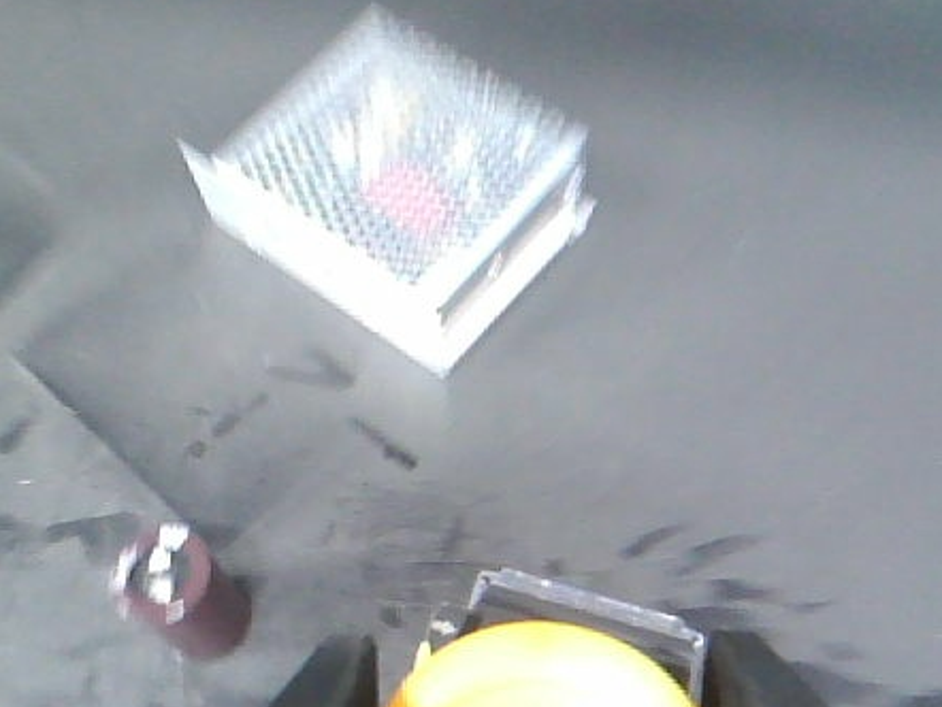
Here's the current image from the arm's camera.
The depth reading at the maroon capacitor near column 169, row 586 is 31.9 cm.
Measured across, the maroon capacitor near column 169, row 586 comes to 2.5 cm.
